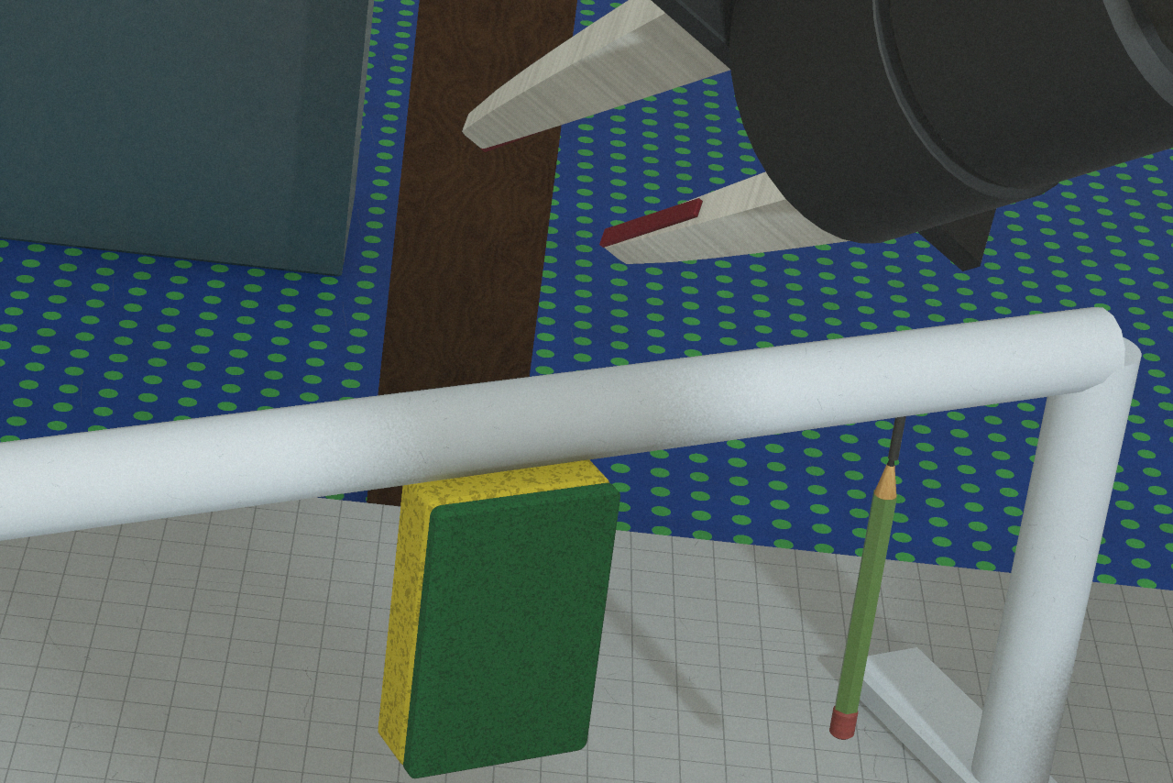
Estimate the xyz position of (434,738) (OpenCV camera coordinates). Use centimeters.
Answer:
(-4.3, 9.8, 96.3)

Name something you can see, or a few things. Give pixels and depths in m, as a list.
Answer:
- sponge (497, 616): 0.953 m

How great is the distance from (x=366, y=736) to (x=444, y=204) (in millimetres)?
1879

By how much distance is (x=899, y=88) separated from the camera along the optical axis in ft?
2.190

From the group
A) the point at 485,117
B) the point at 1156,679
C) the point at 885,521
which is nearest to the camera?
the point at 485,117

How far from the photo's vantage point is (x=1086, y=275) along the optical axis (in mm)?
3806

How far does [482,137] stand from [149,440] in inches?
6.72

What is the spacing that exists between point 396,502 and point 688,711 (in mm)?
1967

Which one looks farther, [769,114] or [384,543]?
[384,543]

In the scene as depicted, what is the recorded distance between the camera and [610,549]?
3.150 ft

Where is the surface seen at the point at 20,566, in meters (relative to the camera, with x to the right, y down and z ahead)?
(-0.196, 0.061, 1.181)

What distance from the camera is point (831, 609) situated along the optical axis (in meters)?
1.223

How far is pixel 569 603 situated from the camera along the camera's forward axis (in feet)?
3.158

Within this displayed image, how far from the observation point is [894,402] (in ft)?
3.281

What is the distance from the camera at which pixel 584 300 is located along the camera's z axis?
3590 millimetres

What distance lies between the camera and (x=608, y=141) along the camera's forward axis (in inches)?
156.78

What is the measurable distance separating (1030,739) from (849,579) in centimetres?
16.1

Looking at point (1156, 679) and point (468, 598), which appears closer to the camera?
point (468, 598)
